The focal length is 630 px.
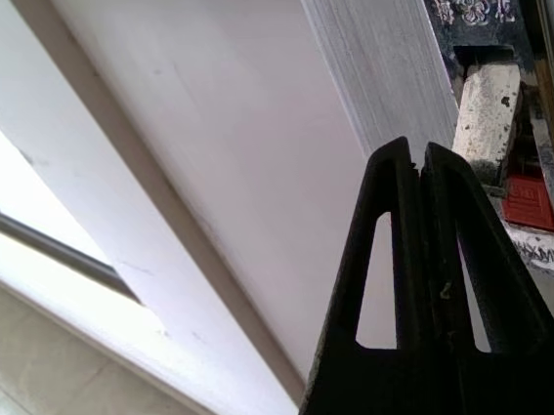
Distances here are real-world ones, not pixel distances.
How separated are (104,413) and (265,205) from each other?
1638 millimetres

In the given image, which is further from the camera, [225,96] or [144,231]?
[144,231]

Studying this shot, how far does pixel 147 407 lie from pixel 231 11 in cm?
178.4

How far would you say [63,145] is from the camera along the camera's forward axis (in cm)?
101.3

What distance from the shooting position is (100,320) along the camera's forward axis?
2045 mm

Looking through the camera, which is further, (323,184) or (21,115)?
(21,115)

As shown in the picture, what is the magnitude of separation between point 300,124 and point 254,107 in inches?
2.39

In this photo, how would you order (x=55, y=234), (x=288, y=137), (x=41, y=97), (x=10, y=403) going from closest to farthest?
(x=288, y=137), (x=41, y=97), (x=55, y=234), (x=10, y=403)

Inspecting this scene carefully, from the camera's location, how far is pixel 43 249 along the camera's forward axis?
1.985 m

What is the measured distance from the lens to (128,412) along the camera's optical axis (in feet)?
6.978

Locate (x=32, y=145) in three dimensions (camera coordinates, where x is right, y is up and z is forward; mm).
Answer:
(-403, 106, 1128)

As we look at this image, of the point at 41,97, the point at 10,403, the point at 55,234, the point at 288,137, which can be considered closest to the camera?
the point at 288,137

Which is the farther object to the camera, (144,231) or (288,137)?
(144,231)

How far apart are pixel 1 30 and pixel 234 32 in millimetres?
424

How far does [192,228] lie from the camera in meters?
0.979

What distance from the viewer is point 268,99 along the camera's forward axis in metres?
0.609

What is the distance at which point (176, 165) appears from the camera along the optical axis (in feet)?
2.871

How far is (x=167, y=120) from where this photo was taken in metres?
0.793

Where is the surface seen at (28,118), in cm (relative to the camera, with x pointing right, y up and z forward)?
(-37.7, 13.9, 103.7)

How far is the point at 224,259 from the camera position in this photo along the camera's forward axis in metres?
1.009

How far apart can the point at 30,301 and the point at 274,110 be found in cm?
240.3

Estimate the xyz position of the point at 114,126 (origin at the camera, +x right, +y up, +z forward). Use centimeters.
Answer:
(-20.9, 10.8, 87.1)

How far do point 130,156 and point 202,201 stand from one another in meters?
0.114
